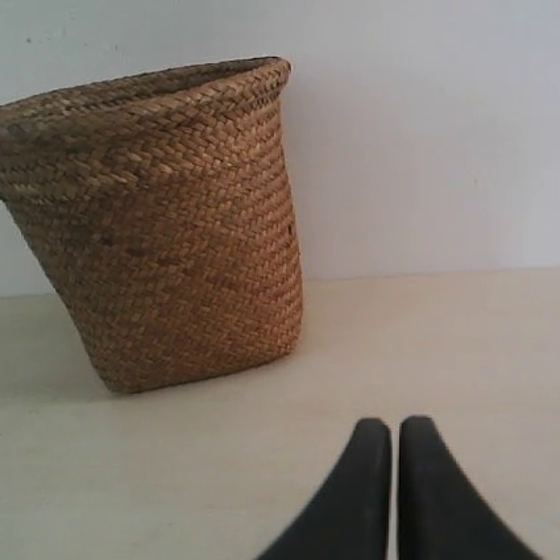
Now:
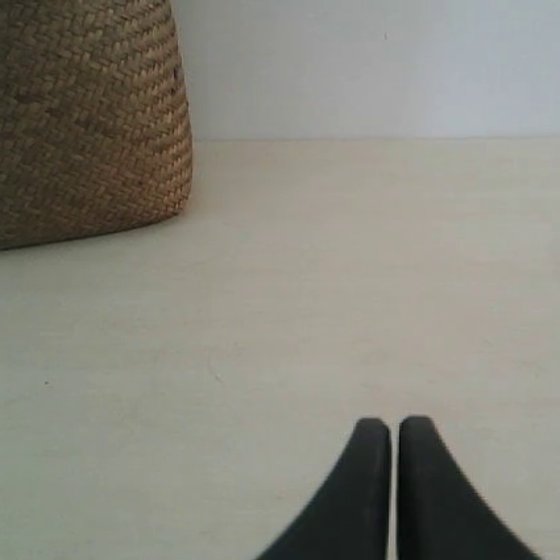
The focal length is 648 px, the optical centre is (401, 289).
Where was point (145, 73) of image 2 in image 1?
[265, 232]
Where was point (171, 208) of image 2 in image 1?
[283, 349]
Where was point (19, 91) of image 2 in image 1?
[160, 256]
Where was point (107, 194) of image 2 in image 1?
[228, 339]
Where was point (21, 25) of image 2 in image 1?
[166, 203]
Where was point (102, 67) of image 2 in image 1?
[230, 232]
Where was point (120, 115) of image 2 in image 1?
[243, 270]
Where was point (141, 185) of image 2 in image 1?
[258, 329]
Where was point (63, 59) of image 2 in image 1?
[198, 228]
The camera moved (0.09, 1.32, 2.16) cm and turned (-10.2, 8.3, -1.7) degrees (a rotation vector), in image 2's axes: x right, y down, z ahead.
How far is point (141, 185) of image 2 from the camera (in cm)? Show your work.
Match in image 1: (258, 329)
Lens distortion: small
Without the rotation = (258, 329) rotated by (10.2, -8.3, 1.7) degrees = (155, 206)
Disparity in y = 206 - 185 = 21 px
Pixels from centre = 206 - 289 = -83 px
Depth = (focal length × move down - pixels from centre × move ahead) / disparity = (648 × 1.32 - (-83) × 2.16) / 21 = (855.36 - (-179.28)) / 21 = 1034.64 / 21 = 49.3 cm
